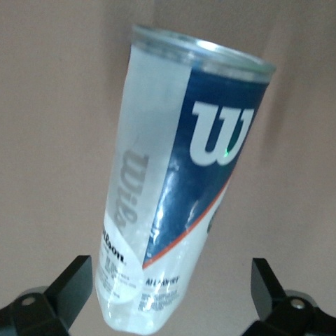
required fingertip move to reach the can @ (173, 203): Right: 2 millimetres, up: 47 millimetres, back: 16 millimetres.
